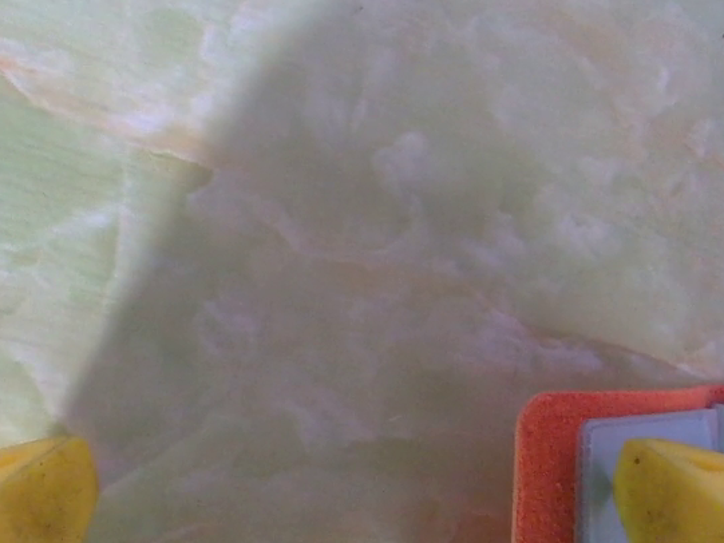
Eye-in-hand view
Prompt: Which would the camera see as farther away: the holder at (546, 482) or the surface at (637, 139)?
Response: The surface at (637, 139)

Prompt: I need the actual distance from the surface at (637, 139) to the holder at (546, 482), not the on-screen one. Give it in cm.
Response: Approximately 9.2 cm

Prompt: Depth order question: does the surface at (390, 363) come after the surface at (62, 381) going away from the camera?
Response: Yes

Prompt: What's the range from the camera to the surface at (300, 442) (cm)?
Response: Approximately 10.7 cm

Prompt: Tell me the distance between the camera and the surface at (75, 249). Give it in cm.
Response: Approximately 9.6 cm

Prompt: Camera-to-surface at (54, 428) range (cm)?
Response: Approximately 9.3 cm

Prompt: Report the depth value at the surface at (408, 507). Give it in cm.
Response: Approximately 11.3 cm

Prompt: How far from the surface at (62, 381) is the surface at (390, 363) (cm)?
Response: Approximately 6.4 cm

